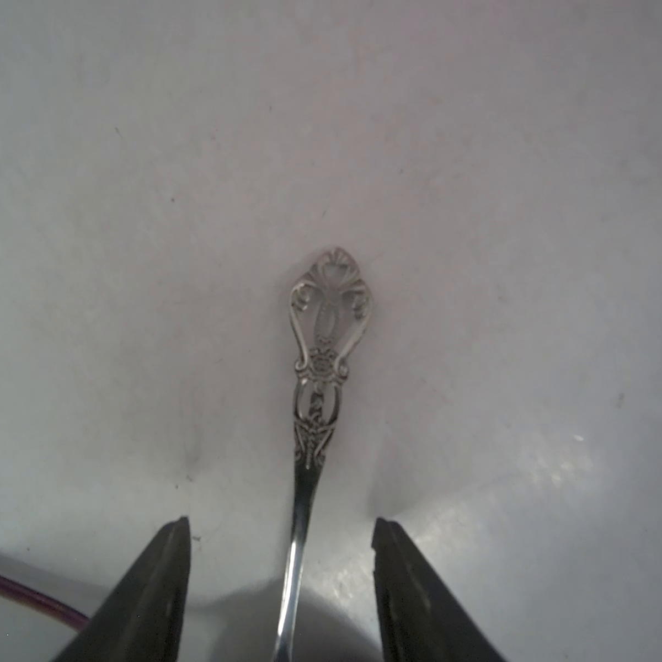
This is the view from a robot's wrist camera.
How much farther forward along the gripper's axis is the ornate silver spoon at 318,343 than the fingertips? Give it in m. Answer in JSON.
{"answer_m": 0.025}
How much should the hand move in the plane normal to the approach direction to point right at the ornate silver spoon at 318,343? Give it in m. Answer in JSON. Use signs: + is right and up.
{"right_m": 0.009, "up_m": 0.041}
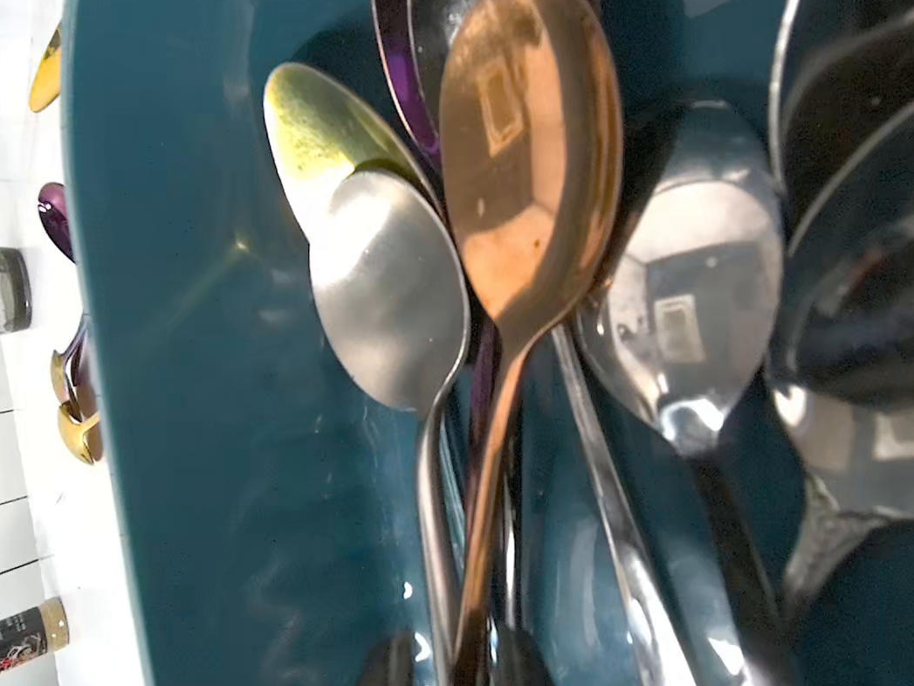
How much farther forward along the gripper's axis is the box at 181,280 than the fingertips? Give it in m. Answer in JSON.
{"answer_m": 0.058}
How much should the hand move in the plane normal to the approach direction to point right at the box at 181,280? Give it in m. Answer in JSON. Positive means right and up.
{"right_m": -0.061, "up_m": 0.039}
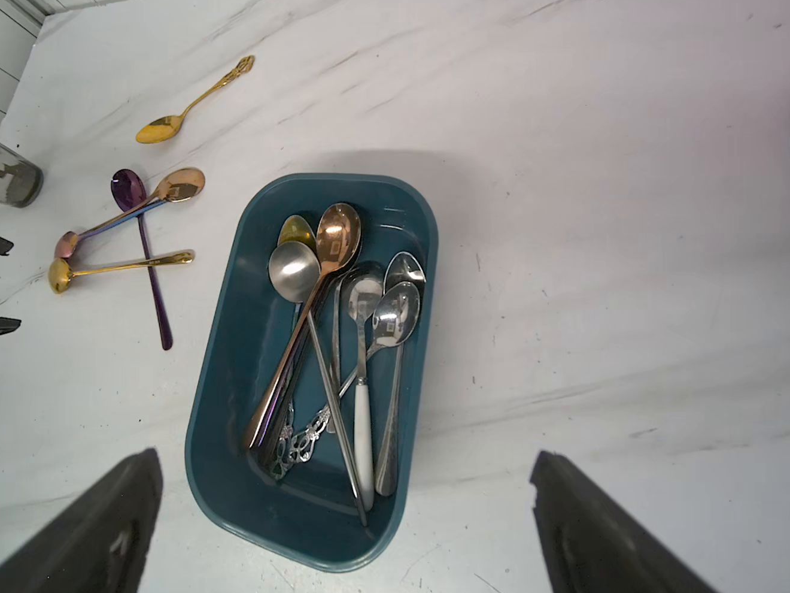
How much farther forward along the gripper's axis is the dark teal storage box at 233,324 than the fingertips? Give it in m. Answer in JSON.
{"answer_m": 0.205}
